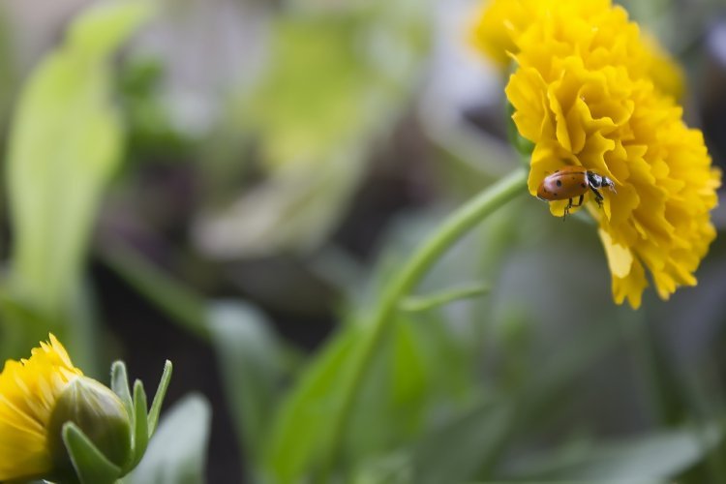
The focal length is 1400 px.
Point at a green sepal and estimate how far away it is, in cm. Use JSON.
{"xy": [139, 424], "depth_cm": 11.2}
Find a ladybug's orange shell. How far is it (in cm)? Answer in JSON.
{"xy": [564, 184], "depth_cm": 10.8}
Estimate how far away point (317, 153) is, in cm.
25.9
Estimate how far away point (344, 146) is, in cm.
25.6
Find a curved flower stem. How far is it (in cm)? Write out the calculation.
Location: (407, 285)
Opposite edges: (322, 468), (523, 168)
Apparent span = √((523 − 322)² + (468 − 168)²) = 361 px
Physical span ≈ 3.4 cm
Distance = focal length × physical span ÷ apparent span = 1400 × 3.4 ÷ 361 = 13.2 cm
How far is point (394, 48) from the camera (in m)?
0.258
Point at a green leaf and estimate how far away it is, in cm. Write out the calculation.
Location: (248, 368)
Opposite edges: (236, 302), (257, 461)
Apparent span = √((257 − 236)² + (461 − 302)²) = 160 px
Physical span ≈ 2.1 cm
Distance = focal length × physical span ÷ apparent span = 1400 × 2.1 ÷ 160 = 18.4 cm
